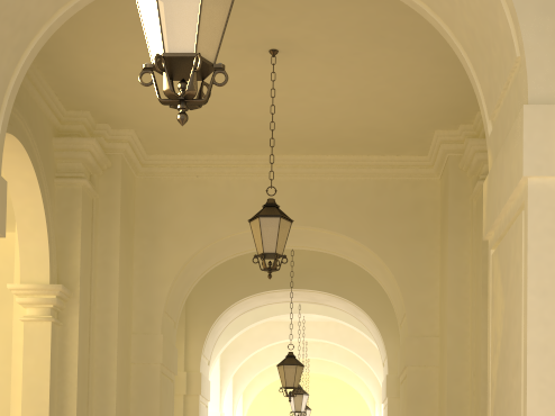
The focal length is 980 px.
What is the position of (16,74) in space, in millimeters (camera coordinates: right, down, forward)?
(-1917, -941, 7706)

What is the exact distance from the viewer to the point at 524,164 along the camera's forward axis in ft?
19.5

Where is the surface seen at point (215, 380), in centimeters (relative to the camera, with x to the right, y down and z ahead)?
(-177, 476, 2753)

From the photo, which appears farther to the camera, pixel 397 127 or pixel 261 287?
pixel 261 287

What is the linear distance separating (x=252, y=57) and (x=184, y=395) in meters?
8.64

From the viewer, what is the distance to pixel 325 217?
14.8 metres

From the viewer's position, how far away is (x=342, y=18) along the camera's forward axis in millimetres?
10888

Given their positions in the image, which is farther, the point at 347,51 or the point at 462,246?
the point at 462,246

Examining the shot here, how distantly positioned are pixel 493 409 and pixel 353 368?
2502 cm

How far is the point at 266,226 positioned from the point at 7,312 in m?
9.94

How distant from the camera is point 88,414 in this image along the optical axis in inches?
509

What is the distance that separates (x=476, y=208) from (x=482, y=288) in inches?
49.2

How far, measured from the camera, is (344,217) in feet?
48.4

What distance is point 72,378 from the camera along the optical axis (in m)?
12.5

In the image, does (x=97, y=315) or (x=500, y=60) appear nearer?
(x=500, y=60)

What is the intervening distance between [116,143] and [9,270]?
6522 millimetres

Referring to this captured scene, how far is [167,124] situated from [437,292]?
14.6 ft

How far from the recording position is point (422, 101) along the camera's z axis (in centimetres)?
1289

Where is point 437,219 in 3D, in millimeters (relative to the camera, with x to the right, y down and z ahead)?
(2332, 174, 14690)

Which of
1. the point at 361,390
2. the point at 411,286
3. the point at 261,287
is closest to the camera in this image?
the point at 411,286

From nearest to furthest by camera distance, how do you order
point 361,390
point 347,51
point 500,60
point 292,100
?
1. point 500,60
2. point 347,51
3. point 292,100
4. point 361,390

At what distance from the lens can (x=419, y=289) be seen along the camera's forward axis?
1441 cm

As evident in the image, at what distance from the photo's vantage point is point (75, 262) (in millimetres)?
12934
